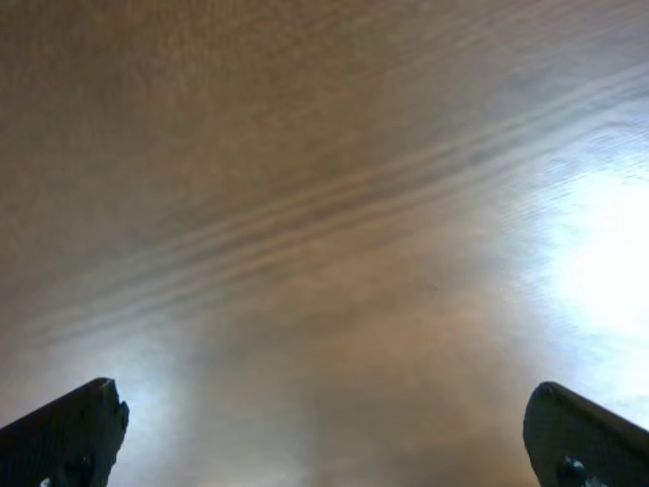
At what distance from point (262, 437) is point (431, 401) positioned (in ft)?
0.405

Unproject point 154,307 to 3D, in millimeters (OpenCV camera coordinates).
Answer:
(-104, 39, 268)

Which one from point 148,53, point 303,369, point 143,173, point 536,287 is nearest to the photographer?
point 148,53

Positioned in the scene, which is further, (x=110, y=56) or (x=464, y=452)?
(x=464, y=452)

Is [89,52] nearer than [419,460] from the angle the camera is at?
Yes

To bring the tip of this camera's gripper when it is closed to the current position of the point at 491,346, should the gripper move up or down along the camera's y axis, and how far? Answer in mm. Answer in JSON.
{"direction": "down", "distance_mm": 30}

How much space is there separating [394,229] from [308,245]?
0.048 meters

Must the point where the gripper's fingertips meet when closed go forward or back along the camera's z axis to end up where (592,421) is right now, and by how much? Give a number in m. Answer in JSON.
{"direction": "back", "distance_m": 0.021}

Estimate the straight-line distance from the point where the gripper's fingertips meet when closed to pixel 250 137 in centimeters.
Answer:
15.8

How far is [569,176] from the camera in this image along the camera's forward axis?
22.6 cm

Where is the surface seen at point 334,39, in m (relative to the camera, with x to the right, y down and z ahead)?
(0.005, -0.093, 0.200)

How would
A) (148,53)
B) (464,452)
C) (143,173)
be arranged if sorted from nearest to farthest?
(148,53) → (143,173) → (464,452)

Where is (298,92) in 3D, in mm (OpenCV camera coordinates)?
(-13, -73, 211)

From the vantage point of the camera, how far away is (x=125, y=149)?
0.225 metres

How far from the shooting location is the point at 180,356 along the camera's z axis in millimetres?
285

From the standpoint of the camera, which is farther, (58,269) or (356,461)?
(356,461)

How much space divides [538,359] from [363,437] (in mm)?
132

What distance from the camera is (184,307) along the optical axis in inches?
10.53

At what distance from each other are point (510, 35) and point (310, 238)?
13.8 cm

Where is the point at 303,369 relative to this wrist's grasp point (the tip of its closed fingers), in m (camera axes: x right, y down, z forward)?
(-0.013, 0.048, 0.193)

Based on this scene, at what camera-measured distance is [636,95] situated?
8.17 inches

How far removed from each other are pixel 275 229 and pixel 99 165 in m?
0.098

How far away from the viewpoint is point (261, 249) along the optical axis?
0.815 feet

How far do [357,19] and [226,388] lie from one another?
0.237 m

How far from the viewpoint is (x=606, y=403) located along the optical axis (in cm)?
29.4

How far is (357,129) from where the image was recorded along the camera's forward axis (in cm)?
21.8

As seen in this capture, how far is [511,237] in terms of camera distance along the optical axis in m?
0.242
